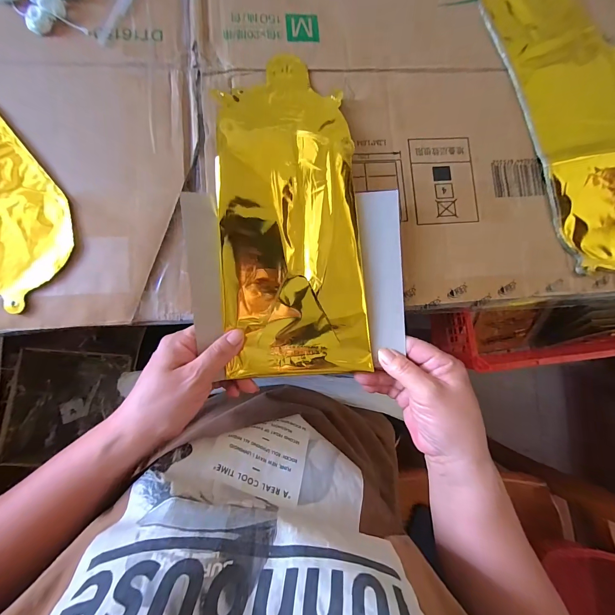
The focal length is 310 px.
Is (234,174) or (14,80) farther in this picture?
(14,80)

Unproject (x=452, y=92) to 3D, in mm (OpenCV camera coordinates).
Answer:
(151, -224, 320)

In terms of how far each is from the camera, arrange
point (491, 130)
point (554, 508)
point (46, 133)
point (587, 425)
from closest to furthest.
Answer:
point (46, 133)
point (491, 130)
point (554, 508)
point (587, 425)

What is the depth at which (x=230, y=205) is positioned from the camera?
258mm

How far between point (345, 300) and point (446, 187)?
15.9cm

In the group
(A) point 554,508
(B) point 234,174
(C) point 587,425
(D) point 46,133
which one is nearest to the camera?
(B) point 234,174

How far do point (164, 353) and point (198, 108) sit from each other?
9.39 inches

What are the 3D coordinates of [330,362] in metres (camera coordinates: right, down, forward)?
(0.022, 0.052, 0.290)

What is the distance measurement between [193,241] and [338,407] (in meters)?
0.28

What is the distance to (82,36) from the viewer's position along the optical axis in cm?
30.2

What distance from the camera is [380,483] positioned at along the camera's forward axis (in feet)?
1.24

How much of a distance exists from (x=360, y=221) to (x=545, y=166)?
8.28 inches

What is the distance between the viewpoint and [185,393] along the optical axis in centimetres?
23.6

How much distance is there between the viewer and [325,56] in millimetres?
316

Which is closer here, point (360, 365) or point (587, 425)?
point (360, 365)

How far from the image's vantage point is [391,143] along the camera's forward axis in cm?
31.1

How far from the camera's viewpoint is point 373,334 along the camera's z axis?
0.29 metres

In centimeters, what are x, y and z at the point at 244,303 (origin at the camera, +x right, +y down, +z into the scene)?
(-5.7, -0.4, 27.5)

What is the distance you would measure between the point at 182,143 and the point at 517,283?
14.07 inches

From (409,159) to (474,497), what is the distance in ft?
1.02

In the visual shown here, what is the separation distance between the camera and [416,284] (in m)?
0.30

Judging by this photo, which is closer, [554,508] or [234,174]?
[234,174]

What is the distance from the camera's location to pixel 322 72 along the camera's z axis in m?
0.31
